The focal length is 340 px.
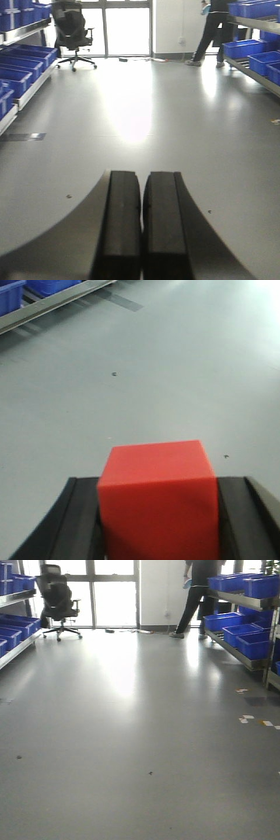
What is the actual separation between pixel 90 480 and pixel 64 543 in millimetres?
33

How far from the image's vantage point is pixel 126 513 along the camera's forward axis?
0.104 metres

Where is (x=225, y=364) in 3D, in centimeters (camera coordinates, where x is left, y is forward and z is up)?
(-51.7, 198.5, 33.8)

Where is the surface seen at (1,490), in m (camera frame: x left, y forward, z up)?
(0.481, 1.215, -0.246)

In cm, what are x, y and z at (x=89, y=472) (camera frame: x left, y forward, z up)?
(19.3, 131.3, -20.2)

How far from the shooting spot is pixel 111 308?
7.500 feet

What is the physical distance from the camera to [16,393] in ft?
5.164

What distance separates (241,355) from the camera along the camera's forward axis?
6.796 ft

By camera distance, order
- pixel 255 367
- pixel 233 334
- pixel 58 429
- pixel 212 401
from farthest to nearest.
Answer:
pixel 233 334 → pixel 255 367 → pixel 212 401 → pixel 58 429

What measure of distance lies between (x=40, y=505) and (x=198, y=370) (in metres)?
1.140

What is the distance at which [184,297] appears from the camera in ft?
8.439

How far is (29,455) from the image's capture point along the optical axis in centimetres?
133.8

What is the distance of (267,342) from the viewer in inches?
88.40

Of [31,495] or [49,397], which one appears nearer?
[31,495]

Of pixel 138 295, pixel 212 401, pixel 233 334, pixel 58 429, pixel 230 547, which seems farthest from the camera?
pixel 138 295

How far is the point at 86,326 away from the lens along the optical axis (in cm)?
207.9

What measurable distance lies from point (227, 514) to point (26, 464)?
129.4 cm

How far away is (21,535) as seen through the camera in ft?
3.665

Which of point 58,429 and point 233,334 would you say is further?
point 233,334

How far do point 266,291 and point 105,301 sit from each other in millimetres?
1485

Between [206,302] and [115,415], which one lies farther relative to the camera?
[206,302]

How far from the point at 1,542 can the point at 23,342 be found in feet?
3.734

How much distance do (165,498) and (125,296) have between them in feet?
8.256
